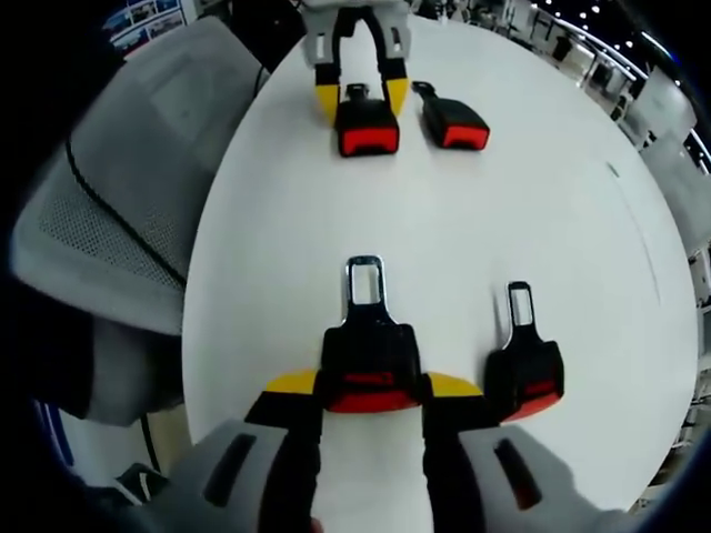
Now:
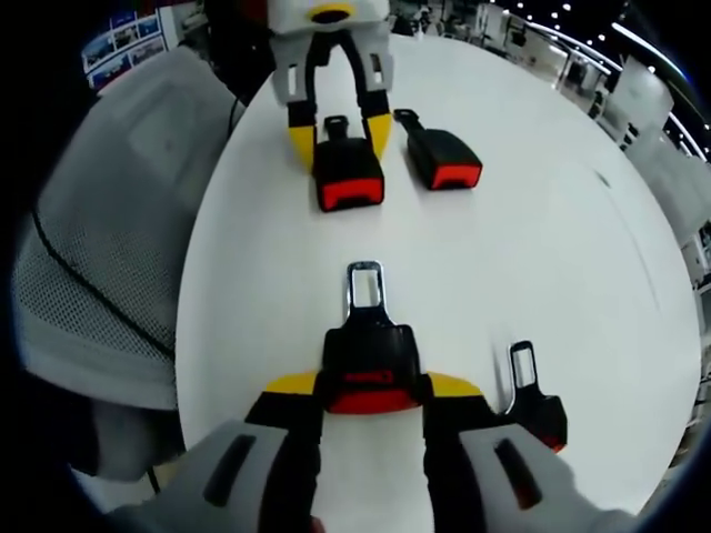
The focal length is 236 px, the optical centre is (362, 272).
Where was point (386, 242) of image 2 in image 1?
[397, 185]
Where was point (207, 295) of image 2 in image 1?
[227, 225]
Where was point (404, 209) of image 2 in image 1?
[416, 161]
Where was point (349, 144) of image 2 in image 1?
[369, 103]
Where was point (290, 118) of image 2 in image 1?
[317, 77]
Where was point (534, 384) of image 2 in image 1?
[532, 326]
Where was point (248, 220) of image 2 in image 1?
[272, 163]
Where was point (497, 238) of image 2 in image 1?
[500, 195]
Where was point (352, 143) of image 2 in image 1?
[372, 103]
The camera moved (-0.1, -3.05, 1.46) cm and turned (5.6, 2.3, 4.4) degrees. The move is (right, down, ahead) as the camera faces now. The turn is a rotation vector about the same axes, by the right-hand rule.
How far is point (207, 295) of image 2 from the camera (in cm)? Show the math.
In image 1: (227, 225)
Lens distortion: too large to triangulate
Depth by eye ~ 14.7 cm
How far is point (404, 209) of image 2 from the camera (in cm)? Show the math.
In image 1: (416, 161)
Lens distortion: too large to triangulate
Depth by eye ~ 17.6 cm
